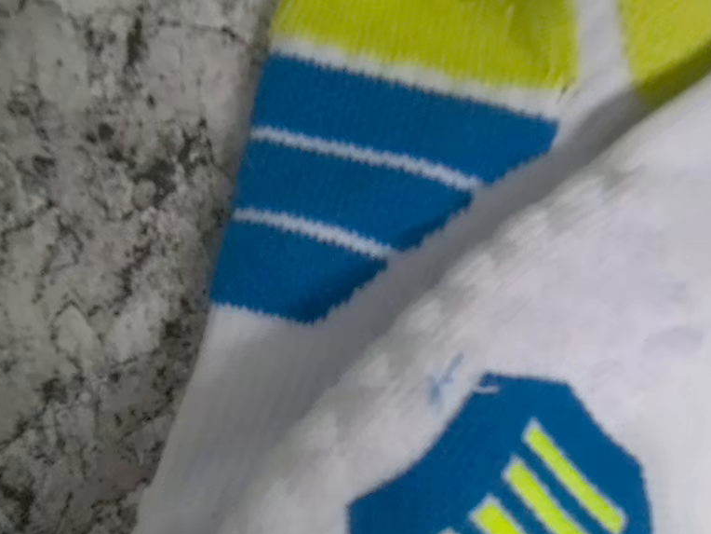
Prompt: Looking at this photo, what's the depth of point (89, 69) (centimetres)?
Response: About 10.2 cm.

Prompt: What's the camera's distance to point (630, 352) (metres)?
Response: About 0.112 m.

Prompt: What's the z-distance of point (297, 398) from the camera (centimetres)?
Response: About 10.3 cm.

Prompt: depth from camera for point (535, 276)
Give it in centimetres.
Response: About 10.7 cm.

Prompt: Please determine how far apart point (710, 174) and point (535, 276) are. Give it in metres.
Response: About 0.035 m.

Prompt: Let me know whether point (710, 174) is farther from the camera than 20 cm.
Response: No.

